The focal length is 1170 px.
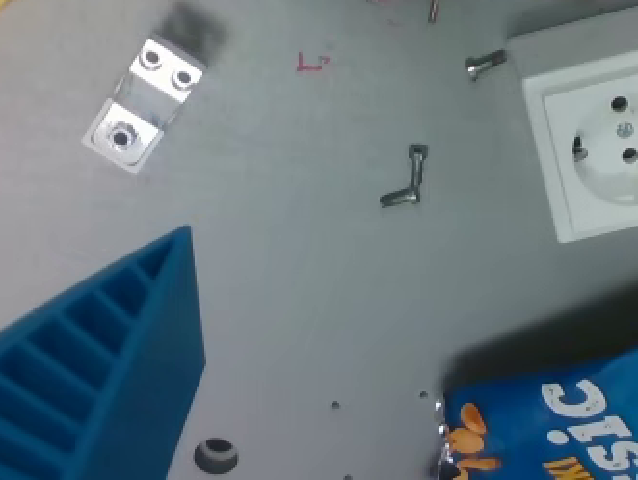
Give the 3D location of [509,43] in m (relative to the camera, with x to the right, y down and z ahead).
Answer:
(0.066, -0.069, 0.402)

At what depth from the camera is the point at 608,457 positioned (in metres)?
0.430

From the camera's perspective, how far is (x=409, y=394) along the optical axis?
476 mm

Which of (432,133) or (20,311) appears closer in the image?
(432,133)

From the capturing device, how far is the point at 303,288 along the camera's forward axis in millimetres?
458

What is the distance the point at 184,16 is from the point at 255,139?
0.169 ft

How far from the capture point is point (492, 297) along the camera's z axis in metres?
0.454

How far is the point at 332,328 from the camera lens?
465 millimetres

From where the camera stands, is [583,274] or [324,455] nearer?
[583,274]

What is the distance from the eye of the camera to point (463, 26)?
407mm

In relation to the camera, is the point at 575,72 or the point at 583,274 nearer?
the point at 575,72

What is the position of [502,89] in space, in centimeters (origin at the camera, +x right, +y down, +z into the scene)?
(6.6, -5.4, 41.7)

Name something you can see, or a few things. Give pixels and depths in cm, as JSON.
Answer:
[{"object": "grey table", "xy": [299, 195], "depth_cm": 44.1}, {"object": "metal bracket", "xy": [145, 103], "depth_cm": 40.4}, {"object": "small screw", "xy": [415, 170], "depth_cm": 43.0}, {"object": "white wall socket", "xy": [627, 137], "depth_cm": 38.5}]

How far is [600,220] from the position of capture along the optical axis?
381 millimetres

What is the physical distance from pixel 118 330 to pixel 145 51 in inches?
10.51

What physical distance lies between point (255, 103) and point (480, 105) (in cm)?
8.2

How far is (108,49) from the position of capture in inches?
16.55
